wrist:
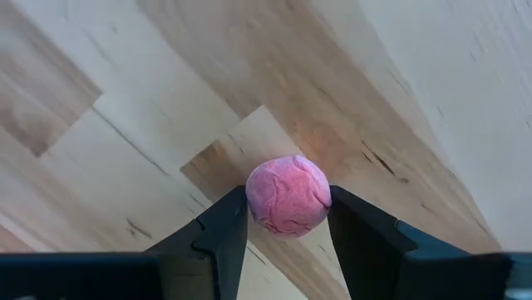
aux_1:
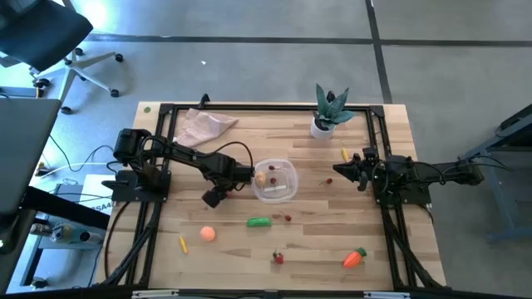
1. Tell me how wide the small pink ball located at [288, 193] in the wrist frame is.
My estimate is 30 millimeters.
